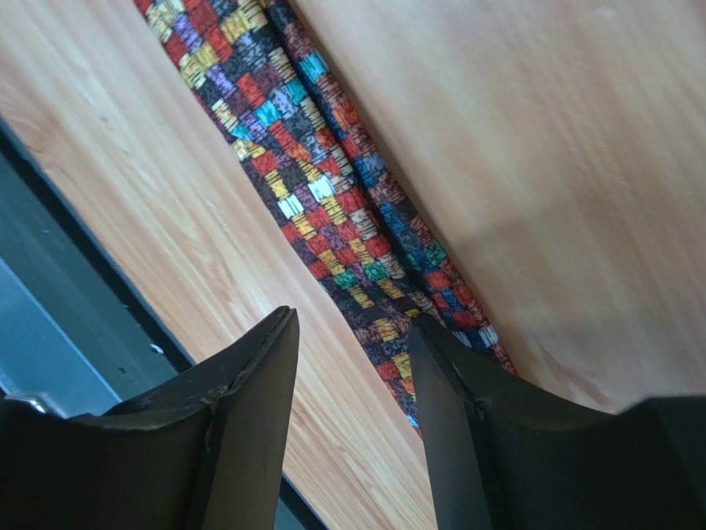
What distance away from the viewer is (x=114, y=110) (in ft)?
0.611

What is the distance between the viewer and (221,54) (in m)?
0.126

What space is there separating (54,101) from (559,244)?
21.3 centimetres

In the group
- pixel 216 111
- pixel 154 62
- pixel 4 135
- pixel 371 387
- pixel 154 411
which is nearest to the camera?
pixel 154 411

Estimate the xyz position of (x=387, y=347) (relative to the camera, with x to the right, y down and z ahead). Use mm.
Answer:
(12, 27, 155)

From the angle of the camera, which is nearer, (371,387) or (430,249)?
(430,249)

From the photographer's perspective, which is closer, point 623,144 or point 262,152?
point 623,144

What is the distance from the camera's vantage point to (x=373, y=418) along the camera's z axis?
0.661 feet

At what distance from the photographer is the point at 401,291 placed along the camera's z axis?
0.142 m

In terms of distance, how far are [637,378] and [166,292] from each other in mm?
210

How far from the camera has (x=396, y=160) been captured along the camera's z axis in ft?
0.418

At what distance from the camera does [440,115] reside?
0.375ft

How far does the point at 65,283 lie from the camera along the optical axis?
31.1cm

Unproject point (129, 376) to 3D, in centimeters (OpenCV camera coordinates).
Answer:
(-15.8, 7.9, 33.6)

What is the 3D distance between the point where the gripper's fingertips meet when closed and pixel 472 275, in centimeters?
3.9

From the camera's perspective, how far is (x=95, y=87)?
184 mm

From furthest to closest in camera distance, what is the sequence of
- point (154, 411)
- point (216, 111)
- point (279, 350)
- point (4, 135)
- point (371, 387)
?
point (4, 135)
point (371, 387)
point (216, 111)
point (279, 350)
point (154, 411)

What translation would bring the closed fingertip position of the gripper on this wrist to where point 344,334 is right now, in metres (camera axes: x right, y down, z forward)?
(-0.004, 0.010, 0.032)

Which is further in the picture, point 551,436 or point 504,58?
point 504,58

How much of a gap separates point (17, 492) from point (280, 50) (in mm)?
111

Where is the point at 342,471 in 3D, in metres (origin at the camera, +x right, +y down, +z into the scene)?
(-0.005, 0.107, 0.245)

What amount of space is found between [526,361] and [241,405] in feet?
0.300

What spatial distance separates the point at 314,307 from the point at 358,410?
0.054 m

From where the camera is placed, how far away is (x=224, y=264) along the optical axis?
201mm

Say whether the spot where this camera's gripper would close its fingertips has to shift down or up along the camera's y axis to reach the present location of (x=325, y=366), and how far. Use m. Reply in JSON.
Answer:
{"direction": "down", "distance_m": 0.026}

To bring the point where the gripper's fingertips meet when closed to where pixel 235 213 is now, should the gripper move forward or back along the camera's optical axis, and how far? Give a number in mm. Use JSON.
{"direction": "forward", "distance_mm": 29}
